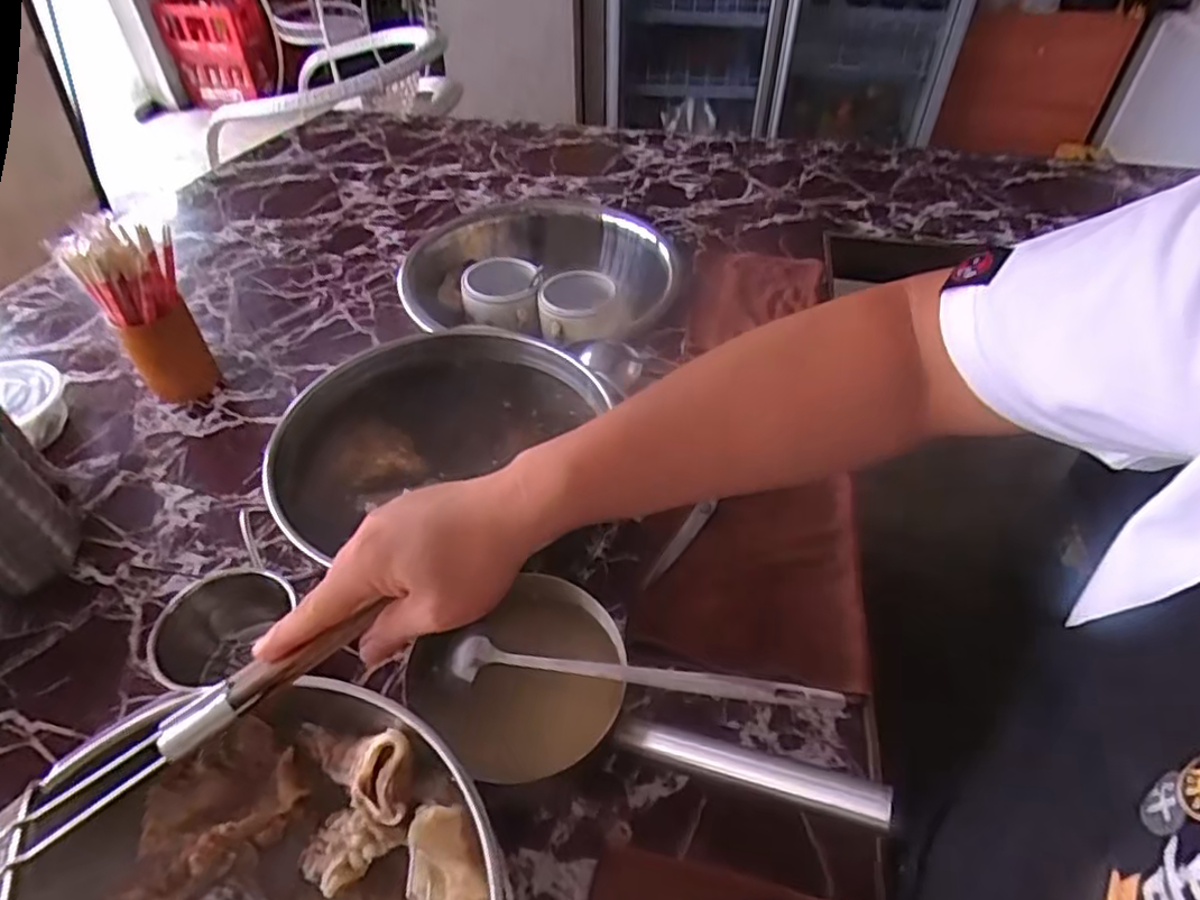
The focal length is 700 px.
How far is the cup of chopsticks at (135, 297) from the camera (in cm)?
86.1
